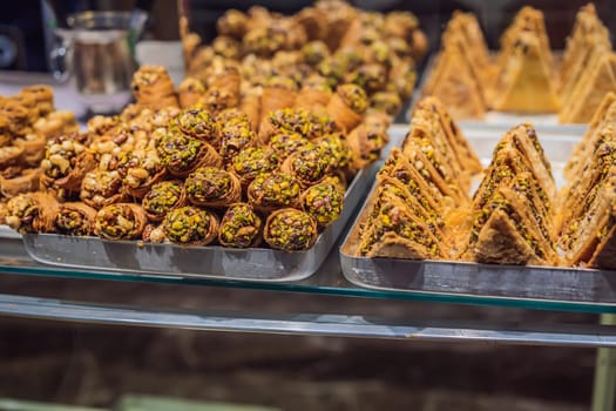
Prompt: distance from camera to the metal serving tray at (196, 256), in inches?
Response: 39 inches

